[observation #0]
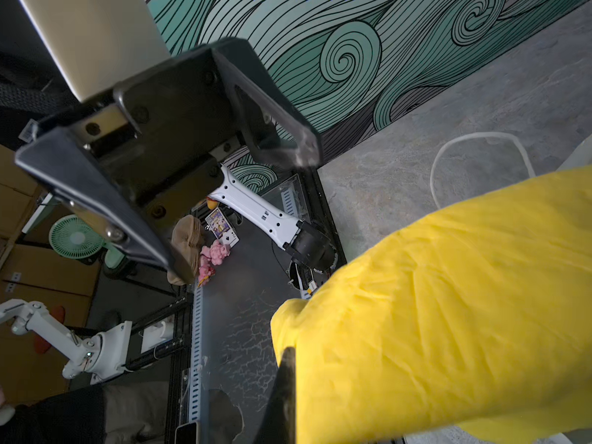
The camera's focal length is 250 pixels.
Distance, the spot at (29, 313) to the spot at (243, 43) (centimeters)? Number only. 98.2
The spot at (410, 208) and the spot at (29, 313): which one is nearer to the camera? spot at (410, 208)
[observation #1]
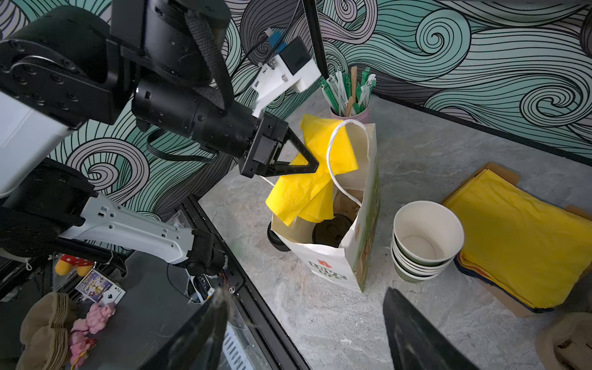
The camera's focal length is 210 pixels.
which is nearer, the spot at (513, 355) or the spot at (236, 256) spot at (513, 355)
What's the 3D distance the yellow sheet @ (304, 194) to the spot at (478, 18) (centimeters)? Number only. 56.9
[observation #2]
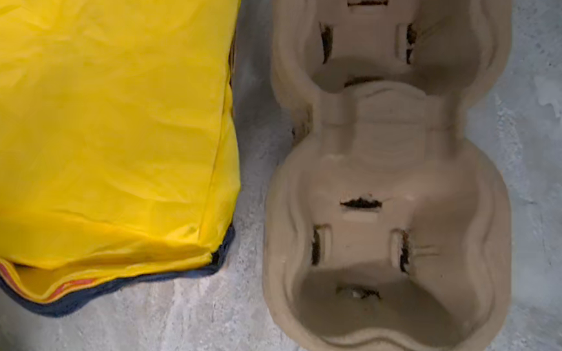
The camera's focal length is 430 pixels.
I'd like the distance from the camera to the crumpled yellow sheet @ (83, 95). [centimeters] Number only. 24.7
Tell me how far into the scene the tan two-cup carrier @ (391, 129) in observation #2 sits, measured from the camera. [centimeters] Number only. 22.9
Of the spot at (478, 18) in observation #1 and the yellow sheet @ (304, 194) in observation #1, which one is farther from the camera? spot at (478, 18) in observation #1
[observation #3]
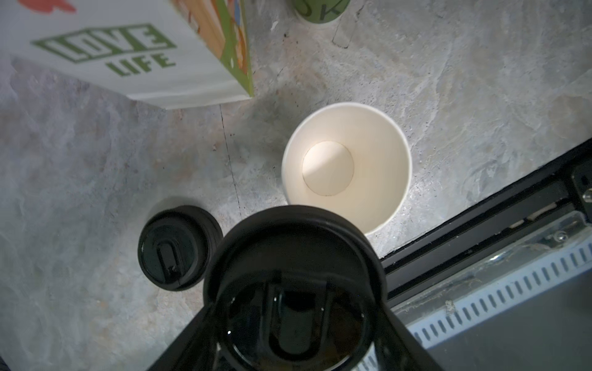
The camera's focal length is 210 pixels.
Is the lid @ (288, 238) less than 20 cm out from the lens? Yes.
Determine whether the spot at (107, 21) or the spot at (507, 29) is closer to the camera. spot at (107, 21)
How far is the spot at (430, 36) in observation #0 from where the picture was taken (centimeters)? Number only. 56.4
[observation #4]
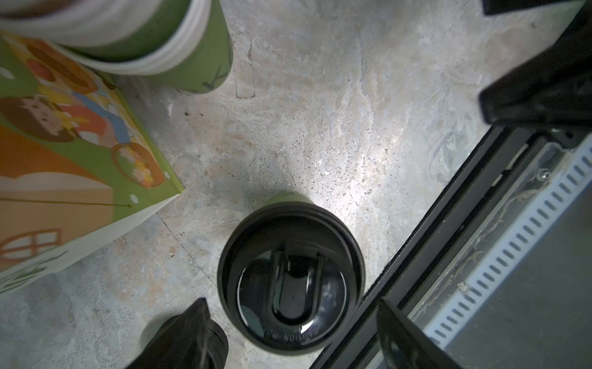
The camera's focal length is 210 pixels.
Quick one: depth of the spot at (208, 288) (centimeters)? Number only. 24.6
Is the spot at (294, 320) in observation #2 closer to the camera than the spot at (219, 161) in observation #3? Yes.
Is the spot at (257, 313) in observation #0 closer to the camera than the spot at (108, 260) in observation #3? No.
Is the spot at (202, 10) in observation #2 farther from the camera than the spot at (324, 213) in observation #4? Yes.
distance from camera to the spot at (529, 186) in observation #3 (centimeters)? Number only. 23.9
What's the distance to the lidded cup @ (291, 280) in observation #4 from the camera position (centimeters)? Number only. 10.2
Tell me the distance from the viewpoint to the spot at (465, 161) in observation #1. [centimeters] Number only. 55.9
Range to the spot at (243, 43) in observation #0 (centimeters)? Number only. 13.0
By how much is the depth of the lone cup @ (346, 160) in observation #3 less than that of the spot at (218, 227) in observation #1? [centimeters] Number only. 40.6
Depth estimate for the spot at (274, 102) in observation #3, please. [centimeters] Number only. 24.6
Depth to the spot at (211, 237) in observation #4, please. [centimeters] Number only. 23.4
